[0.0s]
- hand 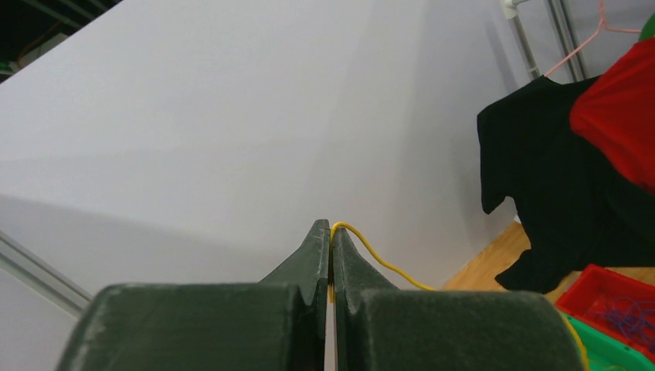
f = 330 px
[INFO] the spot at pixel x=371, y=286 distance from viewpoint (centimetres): 8.2
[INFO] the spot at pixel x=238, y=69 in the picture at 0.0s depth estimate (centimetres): 62.5
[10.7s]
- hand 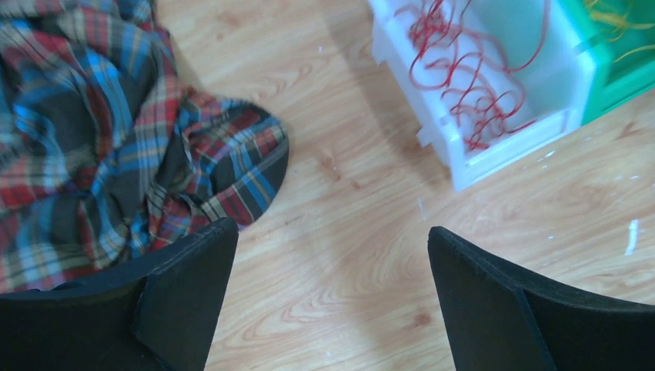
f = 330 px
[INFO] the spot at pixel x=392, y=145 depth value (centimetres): 32.3
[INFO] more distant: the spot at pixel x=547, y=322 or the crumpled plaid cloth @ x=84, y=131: crumpled plaid cloth @ x=84, y=131
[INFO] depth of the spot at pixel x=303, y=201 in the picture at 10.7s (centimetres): 32.6
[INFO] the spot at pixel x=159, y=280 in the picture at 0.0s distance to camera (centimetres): 67.2
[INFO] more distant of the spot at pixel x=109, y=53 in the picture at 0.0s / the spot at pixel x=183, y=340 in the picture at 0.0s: spot at pixel x=109, y=53 in the picture at 0.0s
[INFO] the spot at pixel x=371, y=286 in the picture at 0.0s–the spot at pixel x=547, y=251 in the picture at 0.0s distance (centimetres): 80.1
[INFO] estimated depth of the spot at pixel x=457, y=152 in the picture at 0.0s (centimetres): 82.6
